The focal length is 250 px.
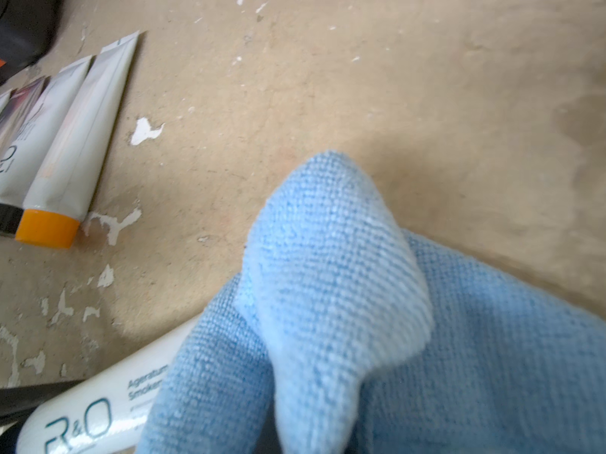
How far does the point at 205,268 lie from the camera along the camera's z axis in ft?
0.456

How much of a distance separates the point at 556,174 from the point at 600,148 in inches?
0.61

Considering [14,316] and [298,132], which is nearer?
[298,132]

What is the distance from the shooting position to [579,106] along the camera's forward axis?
97 millimetres

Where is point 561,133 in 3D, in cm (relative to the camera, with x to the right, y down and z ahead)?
(9.7, -3.3, 9.7)

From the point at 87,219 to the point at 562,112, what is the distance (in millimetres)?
273

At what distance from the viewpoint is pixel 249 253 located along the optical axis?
82mm

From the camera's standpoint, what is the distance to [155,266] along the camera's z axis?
15.2 centimetres

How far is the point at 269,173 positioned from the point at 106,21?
25.3 centimetres

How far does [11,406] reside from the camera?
0.366 feet

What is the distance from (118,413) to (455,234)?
0.153 m

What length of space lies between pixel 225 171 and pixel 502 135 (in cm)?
13.4

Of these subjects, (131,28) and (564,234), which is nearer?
(564,234)

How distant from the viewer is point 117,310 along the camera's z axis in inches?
6.11

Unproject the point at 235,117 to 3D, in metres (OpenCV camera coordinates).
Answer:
(-0.041, -0.063, 0.155)

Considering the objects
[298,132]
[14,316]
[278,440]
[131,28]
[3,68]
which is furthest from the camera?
[3,68]

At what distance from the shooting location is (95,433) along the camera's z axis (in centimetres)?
10.3

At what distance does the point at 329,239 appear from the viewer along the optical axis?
67 millimetres

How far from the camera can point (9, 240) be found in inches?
8.50

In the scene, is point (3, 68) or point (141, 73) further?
point (3, 68)

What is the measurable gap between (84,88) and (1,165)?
3.23 inches

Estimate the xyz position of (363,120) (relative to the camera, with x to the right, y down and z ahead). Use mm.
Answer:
(30, -49, 126)

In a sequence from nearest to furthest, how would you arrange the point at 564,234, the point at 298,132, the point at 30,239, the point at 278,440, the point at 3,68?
the point at 278,440
the point at 564,234
the point at 298,132
the point at 30,239
the point at 3,68
